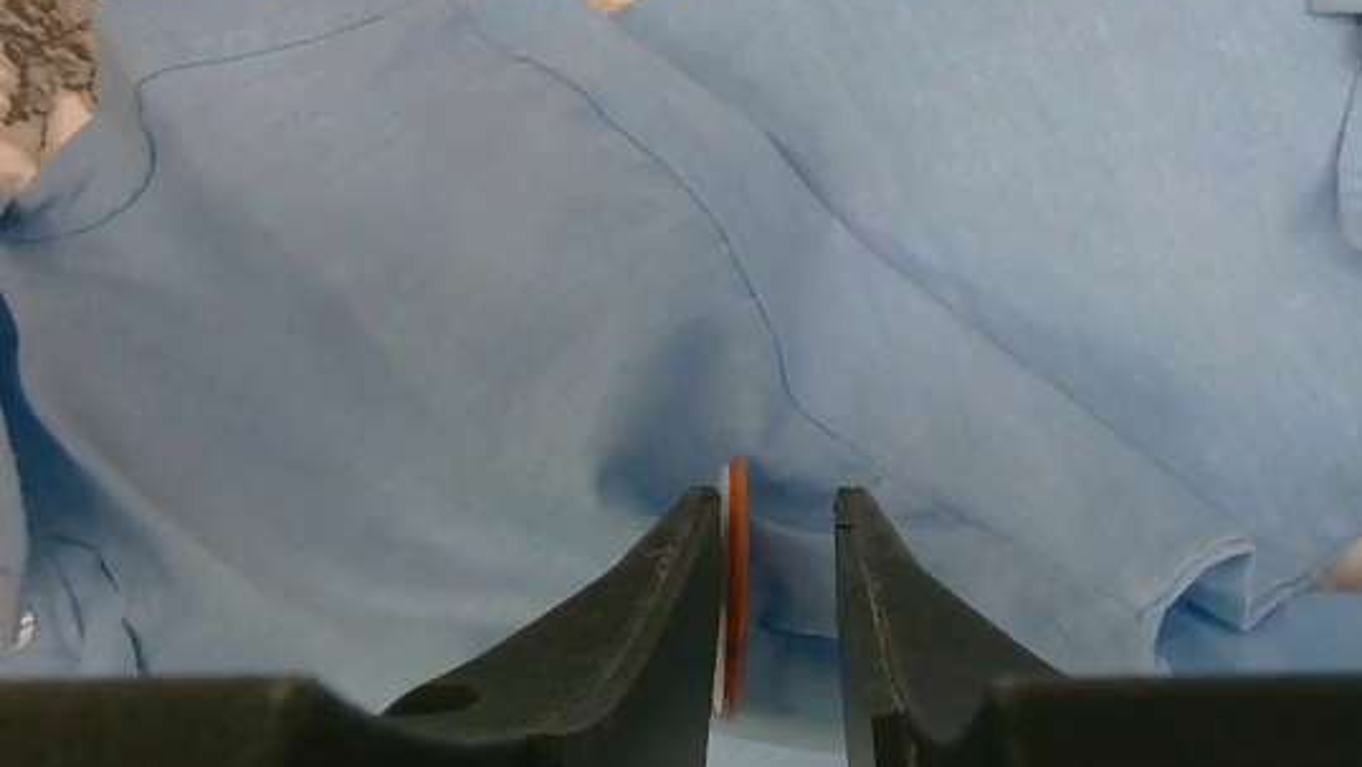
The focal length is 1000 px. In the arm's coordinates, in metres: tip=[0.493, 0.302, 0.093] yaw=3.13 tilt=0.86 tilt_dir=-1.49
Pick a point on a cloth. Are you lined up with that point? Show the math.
Cloth: pixel (424, 261)
Spot straight below the gripper: (810, 477)
Offset right in the picture ~ -0.075 m
Offset up in the picture ~ 0.043 m
Picture right, in the arm's axes = (cos(yaw), sin(yaw)) = (cos(3.13), sin(3.13)) = (-1.000, 0.012)
Picture up, in the arm's axes = (-sin(yaw), cos(yaw)) = (-0.012, -1.000)
Move = offset right * picture right + offset up * picture up = -0.075 * (-1.000, 0.012) + 0.043 * (-0.012, -1.000) = (0.074, -0.044) m
New position = tip + move = (0.493, 0.302) + (0.074, -0.044) = (0.567, 0.258) m
Distance to move = sqrt(0.074**2 + (-0.044)**2) = 0.086 m
Lined up (within 0.02 m)? 0.086 >= 0.02, so no
